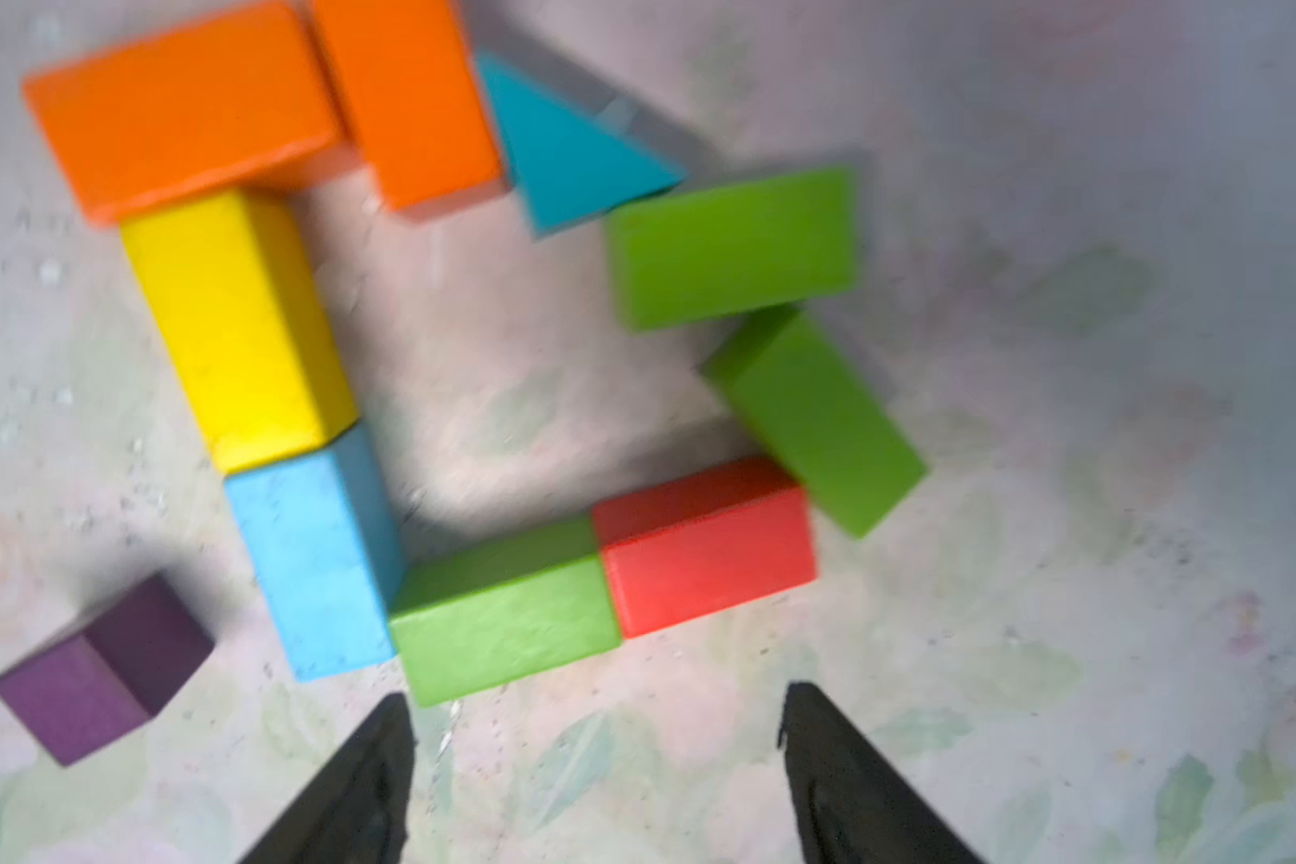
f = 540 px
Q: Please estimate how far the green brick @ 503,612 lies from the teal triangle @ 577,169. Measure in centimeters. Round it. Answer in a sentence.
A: Taking depth into account, the green brick @ 503,612 and the teal triangle @ 577,169 are 11 centimetres apart.
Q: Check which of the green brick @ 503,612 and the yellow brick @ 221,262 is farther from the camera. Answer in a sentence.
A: In terms of distance to the camera, between the green brick @ 503,612 and the yellow brick @ 221,262 the larger belongs to the green brick.
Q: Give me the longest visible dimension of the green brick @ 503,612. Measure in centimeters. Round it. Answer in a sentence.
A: The physical length of the green brick @ 503,612 comes to roughly 6 centimetres.
